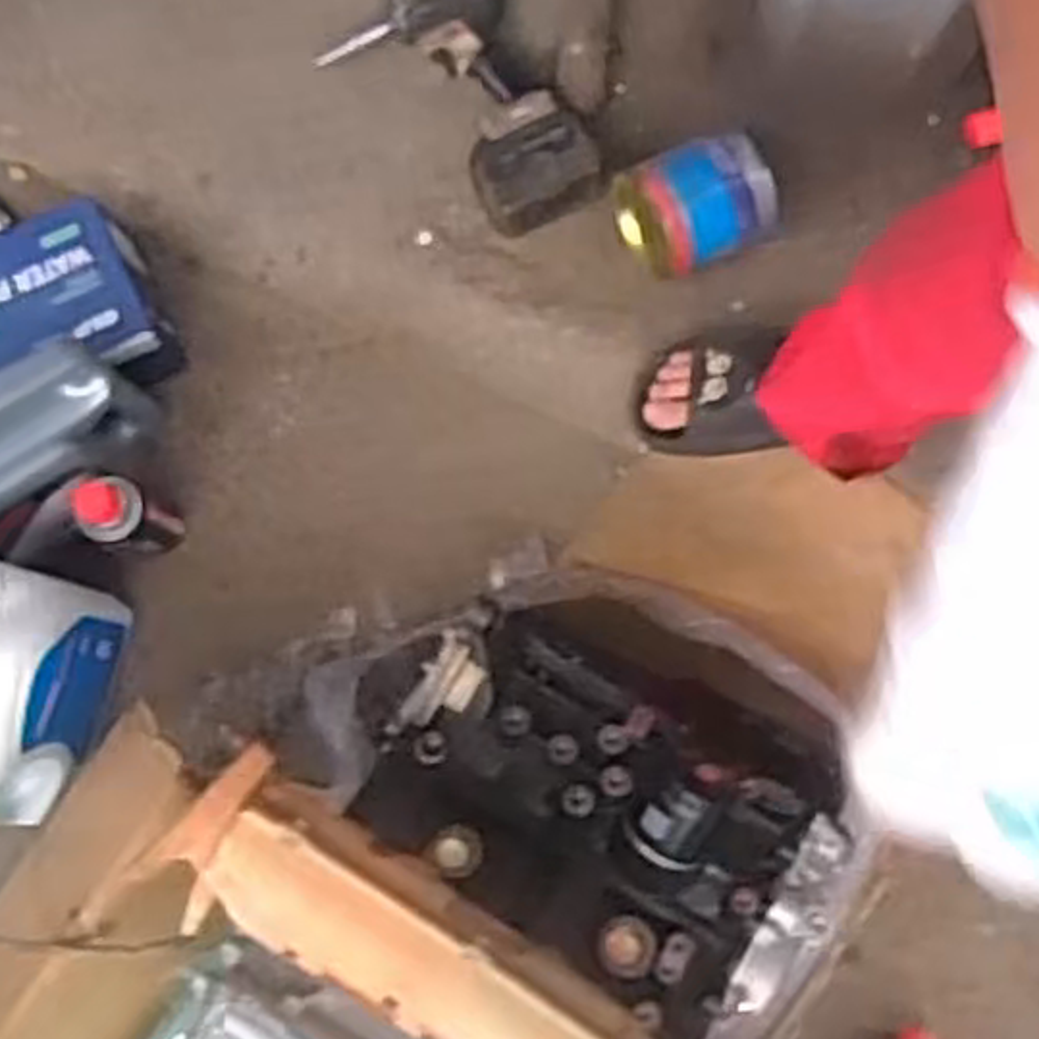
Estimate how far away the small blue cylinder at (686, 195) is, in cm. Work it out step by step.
Edge pixels: (618, 237), (773, 173)
Actual span ≈ 16.5 cm
Apparent span = √((773 - 618)² + (237 - 173)²) = 168 px
Focal length ≈ 1350 px
Distance = focal length × actual span / apparent span = 1350 × 16.5 / 168 = 132.6 cm
